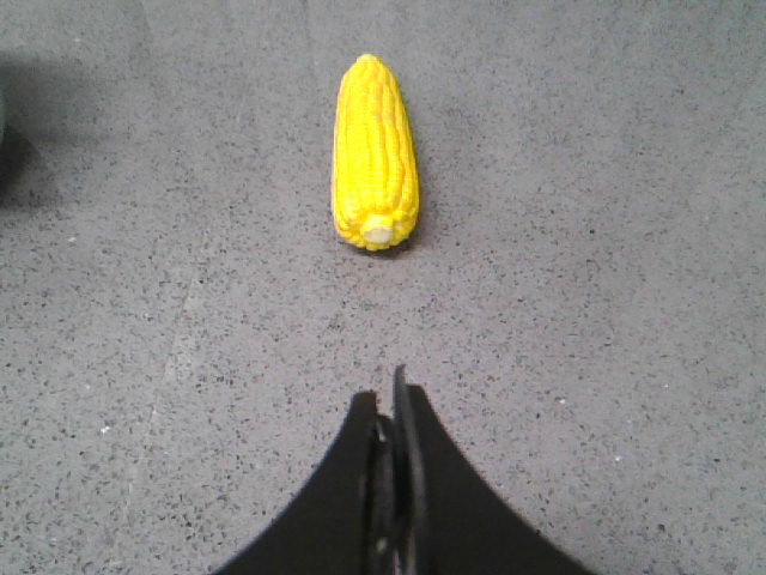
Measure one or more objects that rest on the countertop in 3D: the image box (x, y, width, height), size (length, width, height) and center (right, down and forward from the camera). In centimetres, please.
1. yellow corn cob: [332, 54, 88, 196], [15.8, 4.8, 4.5], [-0.7, -8.7, 37.7] cm

